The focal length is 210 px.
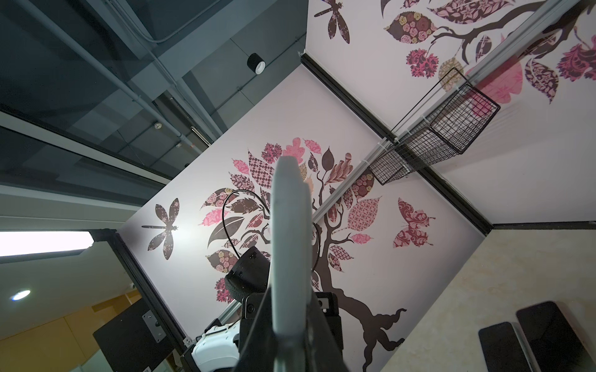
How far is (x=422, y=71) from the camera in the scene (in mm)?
576

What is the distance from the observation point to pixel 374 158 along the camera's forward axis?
0.82 metres

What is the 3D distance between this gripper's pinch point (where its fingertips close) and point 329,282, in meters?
0.74

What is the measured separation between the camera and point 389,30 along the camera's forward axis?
0.57 m

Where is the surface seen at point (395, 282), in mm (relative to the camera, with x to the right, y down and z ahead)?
(382, 351, 755)

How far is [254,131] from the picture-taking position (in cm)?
88.0

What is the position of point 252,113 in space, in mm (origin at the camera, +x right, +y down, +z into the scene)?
(-162, -263, 897)

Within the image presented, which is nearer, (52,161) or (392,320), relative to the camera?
(392,320)

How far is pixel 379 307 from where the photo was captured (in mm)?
740

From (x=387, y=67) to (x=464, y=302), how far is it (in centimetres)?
67.9

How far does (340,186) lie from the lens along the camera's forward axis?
2.648 feet

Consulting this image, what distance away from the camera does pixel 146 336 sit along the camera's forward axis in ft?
2.51

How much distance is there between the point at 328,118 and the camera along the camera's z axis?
0.89m

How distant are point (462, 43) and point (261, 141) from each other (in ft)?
2.17

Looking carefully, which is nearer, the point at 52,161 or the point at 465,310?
the point at 465,310

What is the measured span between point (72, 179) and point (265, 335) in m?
3.11

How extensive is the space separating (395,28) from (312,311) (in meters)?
0.69

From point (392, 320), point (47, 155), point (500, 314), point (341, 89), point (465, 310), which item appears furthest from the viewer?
point (47, 155)

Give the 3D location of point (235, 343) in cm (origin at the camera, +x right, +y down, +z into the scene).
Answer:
(-8.8, 24.7, 33.6)

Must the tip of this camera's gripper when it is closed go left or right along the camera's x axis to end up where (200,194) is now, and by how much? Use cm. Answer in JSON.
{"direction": "left", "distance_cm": 35.4}

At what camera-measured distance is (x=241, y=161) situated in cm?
85.3

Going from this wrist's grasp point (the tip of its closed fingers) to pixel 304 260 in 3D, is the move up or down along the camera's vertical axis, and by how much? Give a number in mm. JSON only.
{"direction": "up", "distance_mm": 27}

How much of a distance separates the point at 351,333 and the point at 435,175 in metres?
0.62

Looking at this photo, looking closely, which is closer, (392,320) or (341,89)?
(392,320)

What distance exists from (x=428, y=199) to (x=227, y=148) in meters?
0.82

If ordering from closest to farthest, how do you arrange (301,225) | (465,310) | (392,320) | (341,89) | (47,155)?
1. (301,225)
2. (465,310)
3. (392,320)
4. (341,89)
5. (47,155)

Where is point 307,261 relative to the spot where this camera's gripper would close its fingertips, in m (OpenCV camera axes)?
(0.005, -0.027, -0.030)
